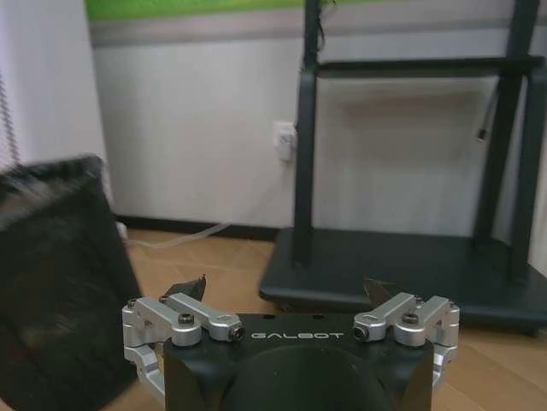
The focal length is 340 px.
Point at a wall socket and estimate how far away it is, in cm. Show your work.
Location: (284, 128)
Edges: (285, 122), (285, 160)
Apparent size = 160 − 122 = 38 px
Actual size ≈ 12.9 cm
Distance from the camera = focal length × actual size ÷ apparent size = 340 × 12.9 ÷ 38 = 115.4 cm
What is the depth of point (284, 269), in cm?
88.1
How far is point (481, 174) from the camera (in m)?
1.039
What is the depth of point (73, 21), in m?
0.877
